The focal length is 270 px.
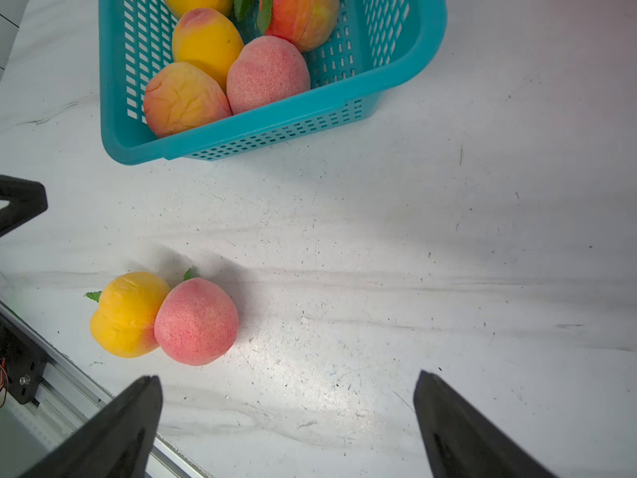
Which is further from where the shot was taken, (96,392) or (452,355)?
(96,392)

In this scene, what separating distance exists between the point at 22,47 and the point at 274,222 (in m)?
0.558

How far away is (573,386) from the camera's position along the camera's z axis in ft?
0.744

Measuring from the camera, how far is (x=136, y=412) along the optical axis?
7.6 cm

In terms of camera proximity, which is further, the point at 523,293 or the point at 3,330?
the point at 3,330

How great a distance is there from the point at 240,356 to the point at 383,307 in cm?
15.4

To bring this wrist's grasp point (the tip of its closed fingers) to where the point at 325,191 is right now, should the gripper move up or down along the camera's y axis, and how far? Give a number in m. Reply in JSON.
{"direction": "up", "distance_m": 0.096}

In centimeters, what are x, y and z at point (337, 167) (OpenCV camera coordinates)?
(1.8, -6.8, 27.7)

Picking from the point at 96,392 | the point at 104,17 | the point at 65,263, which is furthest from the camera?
the point at 65,263

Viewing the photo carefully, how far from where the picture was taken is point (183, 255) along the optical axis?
30.0 cm

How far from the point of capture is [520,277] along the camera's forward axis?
9.46 inches

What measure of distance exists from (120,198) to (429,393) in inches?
15.44

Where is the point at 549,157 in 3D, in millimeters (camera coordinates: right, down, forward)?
(189, -63, 246)

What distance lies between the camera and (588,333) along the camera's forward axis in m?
0.229

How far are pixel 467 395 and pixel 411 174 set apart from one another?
0.182m

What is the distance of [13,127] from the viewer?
1.256 ft

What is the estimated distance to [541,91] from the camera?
0.253 m

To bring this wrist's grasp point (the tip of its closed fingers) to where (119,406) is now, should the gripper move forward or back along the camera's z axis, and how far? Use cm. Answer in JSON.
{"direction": "back", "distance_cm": 2.3}

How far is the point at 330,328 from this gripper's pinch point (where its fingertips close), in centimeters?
17.1

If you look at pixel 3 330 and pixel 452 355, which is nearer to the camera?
pixel 452 355

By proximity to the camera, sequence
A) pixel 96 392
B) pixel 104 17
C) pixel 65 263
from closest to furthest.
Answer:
pixel 104 17
pixel 96 392
pixel 65 263

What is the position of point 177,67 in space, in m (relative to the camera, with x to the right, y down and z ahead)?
(-0.119, -0.134, 0.211)

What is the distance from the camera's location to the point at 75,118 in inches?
14.09

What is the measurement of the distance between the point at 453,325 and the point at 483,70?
0.215 meters

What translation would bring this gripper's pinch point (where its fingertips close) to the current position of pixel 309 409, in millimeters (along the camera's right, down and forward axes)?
(1, 102, 162)

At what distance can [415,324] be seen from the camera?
0.818 ft

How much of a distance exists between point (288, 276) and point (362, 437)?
0.151 meters
